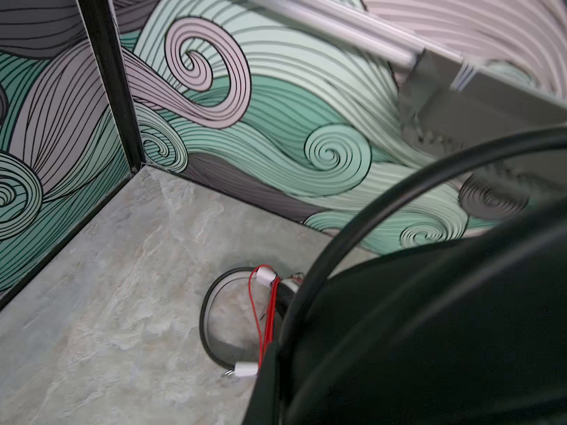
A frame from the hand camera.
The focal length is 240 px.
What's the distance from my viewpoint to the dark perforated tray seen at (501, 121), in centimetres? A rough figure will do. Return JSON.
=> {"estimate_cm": 23}
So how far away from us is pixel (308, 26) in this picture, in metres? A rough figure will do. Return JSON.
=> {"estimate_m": 0.35}
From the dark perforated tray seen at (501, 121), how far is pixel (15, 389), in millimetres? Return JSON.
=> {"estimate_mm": 646}
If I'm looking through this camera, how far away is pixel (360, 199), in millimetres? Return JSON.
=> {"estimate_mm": 539}
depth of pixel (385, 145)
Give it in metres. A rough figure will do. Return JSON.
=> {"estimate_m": 0.45}
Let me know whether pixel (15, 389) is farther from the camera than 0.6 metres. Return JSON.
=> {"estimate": false}
